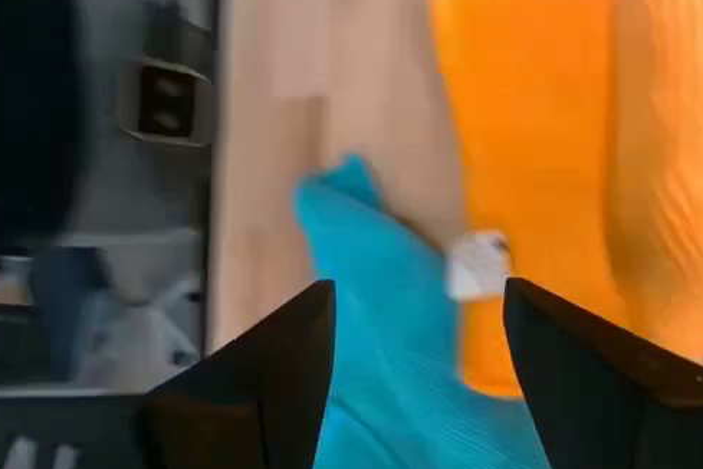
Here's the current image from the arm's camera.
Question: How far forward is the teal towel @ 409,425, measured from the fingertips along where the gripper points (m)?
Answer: About 0.046 metres.

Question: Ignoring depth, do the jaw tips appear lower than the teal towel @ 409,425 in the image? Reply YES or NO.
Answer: NO.

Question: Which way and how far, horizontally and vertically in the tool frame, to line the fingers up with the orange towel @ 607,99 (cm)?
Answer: Right by 5.6 centimetres / up by 4.0 centimetres.

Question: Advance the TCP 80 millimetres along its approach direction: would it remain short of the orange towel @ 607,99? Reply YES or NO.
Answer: NO.

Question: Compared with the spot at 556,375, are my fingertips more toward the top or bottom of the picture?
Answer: Top.

